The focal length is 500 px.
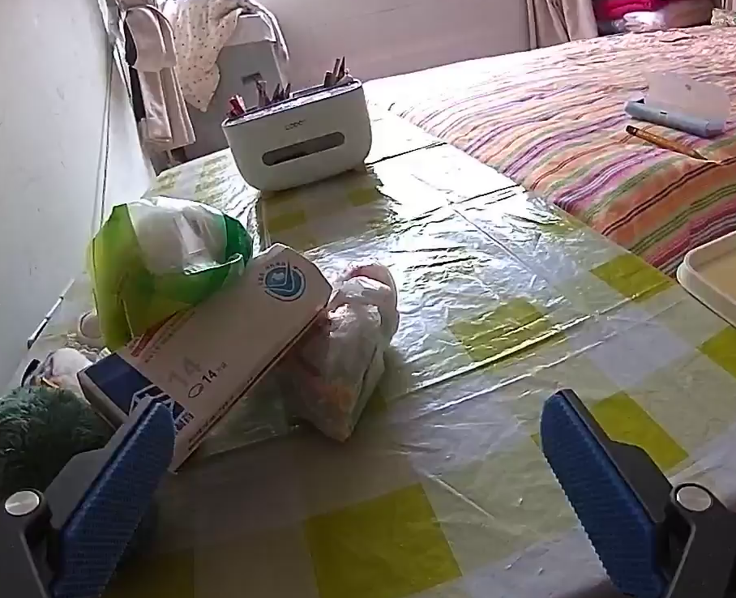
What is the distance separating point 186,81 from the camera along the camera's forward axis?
1922mm

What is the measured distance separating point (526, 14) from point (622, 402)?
311.3cm

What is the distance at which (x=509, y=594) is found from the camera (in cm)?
16.0

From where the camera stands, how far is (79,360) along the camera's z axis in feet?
1.016

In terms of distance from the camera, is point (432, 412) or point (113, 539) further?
point (432, 412)

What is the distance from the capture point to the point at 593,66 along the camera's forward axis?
1.063m

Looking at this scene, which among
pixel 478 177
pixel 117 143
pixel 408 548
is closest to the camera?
pixel 408 548

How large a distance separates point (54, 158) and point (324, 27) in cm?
203.2

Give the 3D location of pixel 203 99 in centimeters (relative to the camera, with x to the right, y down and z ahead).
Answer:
(-72.8, -87.7, 199.6)

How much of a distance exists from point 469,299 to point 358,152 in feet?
1.261

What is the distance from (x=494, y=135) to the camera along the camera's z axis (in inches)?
27.41

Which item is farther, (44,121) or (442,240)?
(44,121)

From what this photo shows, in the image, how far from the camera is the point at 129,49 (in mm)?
1454

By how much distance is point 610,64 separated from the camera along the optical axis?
3.398 feet

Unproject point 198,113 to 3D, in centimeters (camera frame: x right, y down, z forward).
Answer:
(-76.1, -82.8, 203.9)

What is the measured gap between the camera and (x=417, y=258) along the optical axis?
1.366 ft

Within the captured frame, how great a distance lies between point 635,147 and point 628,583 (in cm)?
57.1

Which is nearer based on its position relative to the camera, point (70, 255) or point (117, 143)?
point (70, 255)

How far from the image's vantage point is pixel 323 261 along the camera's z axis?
457 mm

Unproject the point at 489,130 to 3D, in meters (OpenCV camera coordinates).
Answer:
(0.190, -0.260, 0.728)

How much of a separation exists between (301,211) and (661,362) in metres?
0.460

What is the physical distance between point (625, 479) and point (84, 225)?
123.7 centimetres

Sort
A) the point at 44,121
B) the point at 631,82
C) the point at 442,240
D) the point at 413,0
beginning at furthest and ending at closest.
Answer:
the point at 413,0, the point at 44,121, the point at 631,82, the point at 442,240
